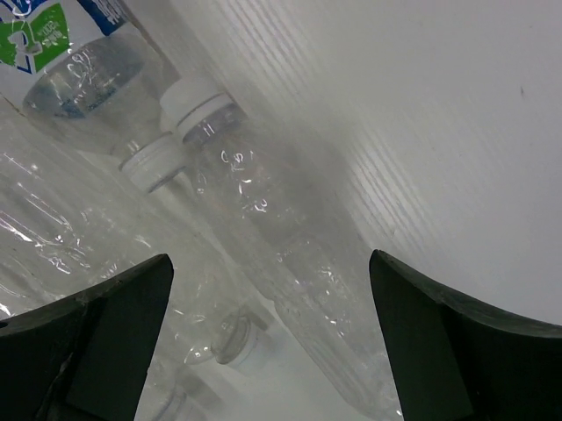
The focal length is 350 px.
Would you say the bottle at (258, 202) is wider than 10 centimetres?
no

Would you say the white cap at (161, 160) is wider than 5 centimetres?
no

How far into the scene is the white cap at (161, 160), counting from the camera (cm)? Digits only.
16.7

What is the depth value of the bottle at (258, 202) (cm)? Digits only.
21.5

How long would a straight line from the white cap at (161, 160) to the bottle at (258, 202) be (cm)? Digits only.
6.7

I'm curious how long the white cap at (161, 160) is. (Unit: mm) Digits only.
30

